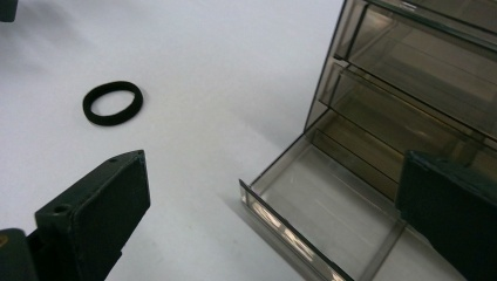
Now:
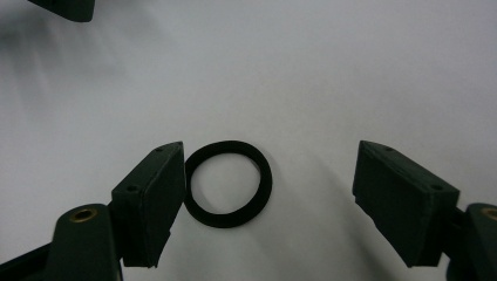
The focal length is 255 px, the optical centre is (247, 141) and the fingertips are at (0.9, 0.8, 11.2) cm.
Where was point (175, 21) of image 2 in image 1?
[83, 19]
